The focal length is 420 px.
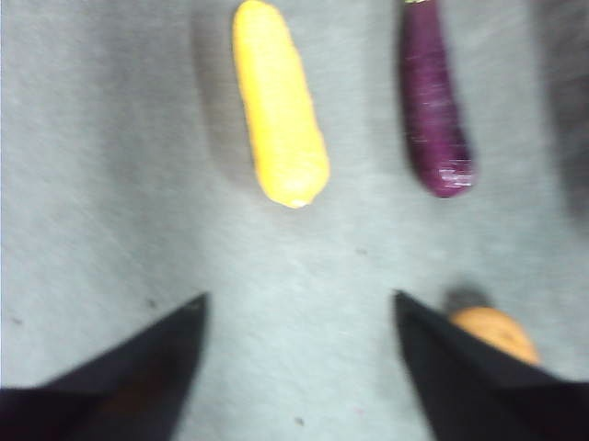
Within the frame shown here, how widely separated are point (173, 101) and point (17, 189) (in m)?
0.108

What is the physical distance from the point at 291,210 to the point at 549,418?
0.782 feet

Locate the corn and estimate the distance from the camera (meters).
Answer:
(278, 105), 0.263 meters

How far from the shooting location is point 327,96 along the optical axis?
0.311 m

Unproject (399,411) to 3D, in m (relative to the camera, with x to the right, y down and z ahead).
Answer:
(0.071, 0.138, 0.303)

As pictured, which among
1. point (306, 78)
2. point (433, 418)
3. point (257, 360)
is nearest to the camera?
point (433, 418)

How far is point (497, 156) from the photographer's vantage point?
34.6 centimetres

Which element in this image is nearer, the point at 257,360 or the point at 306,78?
the point at 257,360

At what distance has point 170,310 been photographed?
0.267 metres

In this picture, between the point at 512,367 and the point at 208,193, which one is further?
the point at 208,193

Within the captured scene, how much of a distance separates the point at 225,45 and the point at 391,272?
0.203 m

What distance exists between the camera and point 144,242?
0.266 m

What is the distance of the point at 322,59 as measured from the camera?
1.027 feet

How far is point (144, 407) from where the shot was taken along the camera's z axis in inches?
3.55

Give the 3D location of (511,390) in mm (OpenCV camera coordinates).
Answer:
(37, 30, 75)

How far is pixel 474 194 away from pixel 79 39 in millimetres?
304

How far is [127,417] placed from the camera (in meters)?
0.083

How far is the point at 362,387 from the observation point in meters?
0.297
